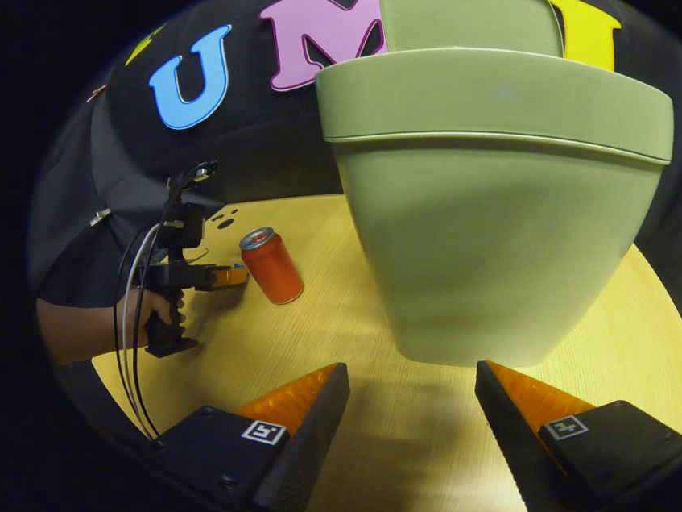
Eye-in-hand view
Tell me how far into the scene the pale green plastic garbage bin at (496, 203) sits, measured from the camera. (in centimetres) Approximately 9.3 centimetres.
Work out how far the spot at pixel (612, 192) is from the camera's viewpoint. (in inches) Approximately 2.3 inches.
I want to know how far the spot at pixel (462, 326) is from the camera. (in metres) Approximately 0.165 metres.
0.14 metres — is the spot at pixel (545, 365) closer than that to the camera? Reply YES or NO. NO.
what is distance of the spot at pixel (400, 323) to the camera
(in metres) Approximately 0.195 metres.
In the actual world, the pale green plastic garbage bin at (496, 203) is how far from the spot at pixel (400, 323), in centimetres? Approximately 13.5 centimetres.
